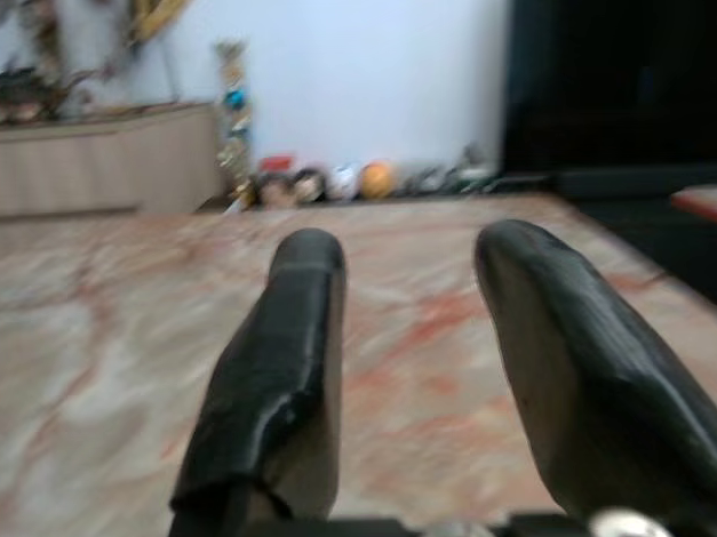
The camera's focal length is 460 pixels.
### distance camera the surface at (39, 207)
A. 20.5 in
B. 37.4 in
B

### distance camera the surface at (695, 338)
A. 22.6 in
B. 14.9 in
B

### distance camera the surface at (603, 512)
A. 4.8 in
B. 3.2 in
B

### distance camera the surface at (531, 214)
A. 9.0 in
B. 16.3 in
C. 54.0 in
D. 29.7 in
D

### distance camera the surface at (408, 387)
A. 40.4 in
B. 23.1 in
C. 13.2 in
C

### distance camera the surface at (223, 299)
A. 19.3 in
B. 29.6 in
A

